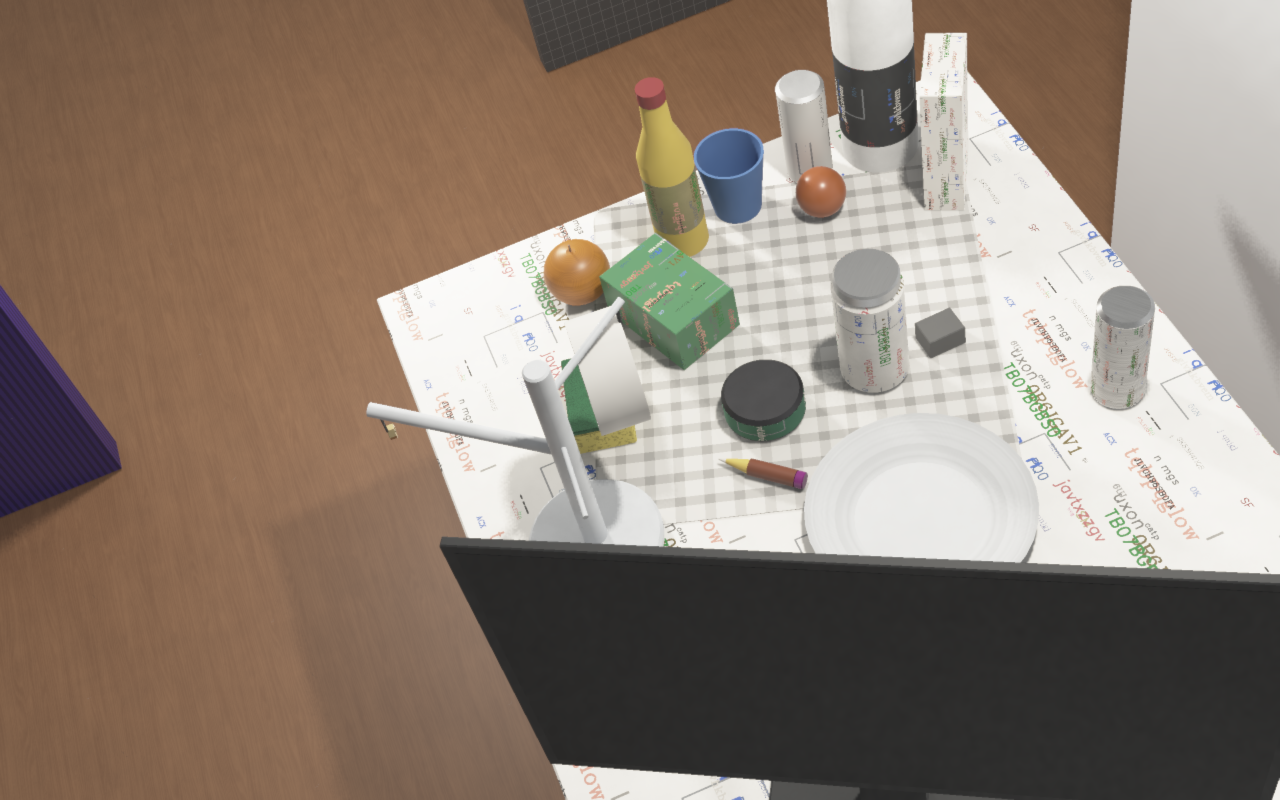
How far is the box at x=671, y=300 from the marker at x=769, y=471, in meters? ~0.22 metres
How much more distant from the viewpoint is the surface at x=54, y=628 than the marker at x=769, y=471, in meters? ~0.88 metres
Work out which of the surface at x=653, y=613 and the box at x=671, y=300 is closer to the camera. the surface at x=653, y=613
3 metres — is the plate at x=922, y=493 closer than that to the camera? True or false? true
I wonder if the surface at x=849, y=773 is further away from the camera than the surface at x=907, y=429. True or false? false
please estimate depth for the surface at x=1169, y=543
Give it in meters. ~1.52 metres
